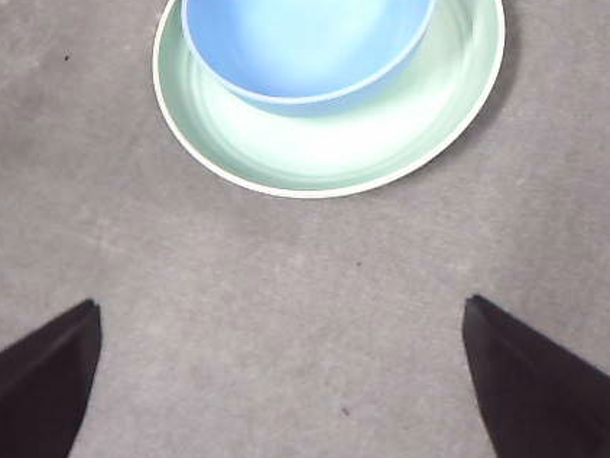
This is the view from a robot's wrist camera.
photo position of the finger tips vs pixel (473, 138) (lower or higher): Lower.
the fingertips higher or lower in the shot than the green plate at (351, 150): Lower.
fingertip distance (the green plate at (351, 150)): 0.24 m.
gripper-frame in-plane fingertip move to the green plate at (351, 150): Right 0.04 m / down 0.05 m.
